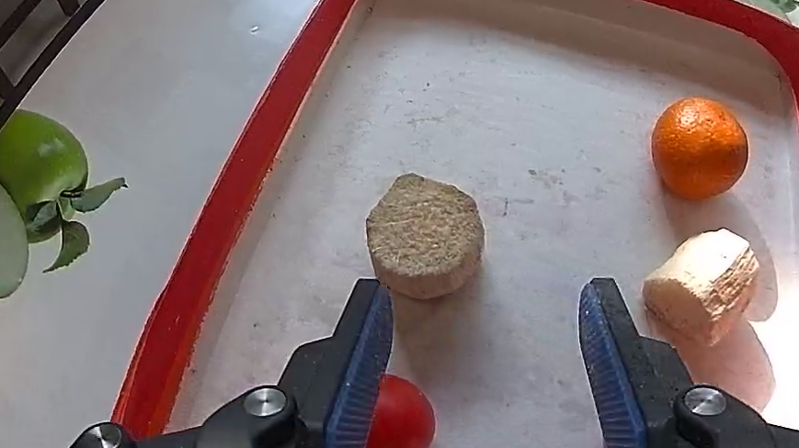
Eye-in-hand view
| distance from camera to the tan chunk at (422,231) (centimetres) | 15.7 |
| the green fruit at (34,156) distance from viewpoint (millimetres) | 167 |
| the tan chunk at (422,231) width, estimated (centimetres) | 3.4 |
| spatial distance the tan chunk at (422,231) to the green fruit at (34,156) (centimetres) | 15.7 |
